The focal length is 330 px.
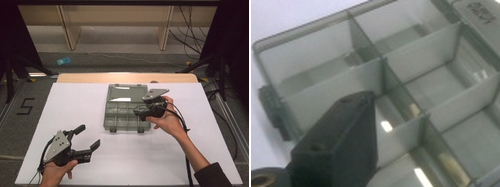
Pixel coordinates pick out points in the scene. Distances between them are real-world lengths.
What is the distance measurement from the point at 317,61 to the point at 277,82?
0.099 feet

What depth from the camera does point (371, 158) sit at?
0.316ft

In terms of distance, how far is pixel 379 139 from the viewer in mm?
180

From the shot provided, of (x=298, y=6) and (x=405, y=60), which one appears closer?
(x=405, y=60)

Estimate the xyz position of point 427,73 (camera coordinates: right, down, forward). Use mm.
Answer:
(40, -15, 248)

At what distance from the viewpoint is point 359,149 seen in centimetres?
8.7

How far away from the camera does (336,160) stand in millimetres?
72

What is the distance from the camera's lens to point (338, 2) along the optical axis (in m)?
0.299

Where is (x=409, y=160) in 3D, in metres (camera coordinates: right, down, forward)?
(0.022, 0.043, 0.212)

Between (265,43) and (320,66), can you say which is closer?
(265,43)

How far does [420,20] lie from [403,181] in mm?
134

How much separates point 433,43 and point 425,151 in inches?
2.88

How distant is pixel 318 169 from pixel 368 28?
19.0cm

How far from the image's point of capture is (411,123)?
0.602 feet

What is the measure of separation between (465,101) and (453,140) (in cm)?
3.3

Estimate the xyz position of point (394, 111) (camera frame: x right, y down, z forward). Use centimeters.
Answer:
(1.4, 1.3, 23.2)

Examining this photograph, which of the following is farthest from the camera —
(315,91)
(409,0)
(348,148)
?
(409,0)

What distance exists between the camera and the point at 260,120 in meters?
0.237

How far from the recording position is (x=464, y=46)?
0.775 ft

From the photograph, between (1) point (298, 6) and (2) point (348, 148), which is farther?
(1) point (298, 6)

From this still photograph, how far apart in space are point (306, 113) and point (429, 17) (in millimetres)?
126

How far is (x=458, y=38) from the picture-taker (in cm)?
23.3

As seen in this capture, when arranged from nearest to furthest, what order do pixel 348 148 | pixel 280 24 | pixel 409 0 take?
1. pixel 348 148
2. pixel 409 0
3. pixel 280 24
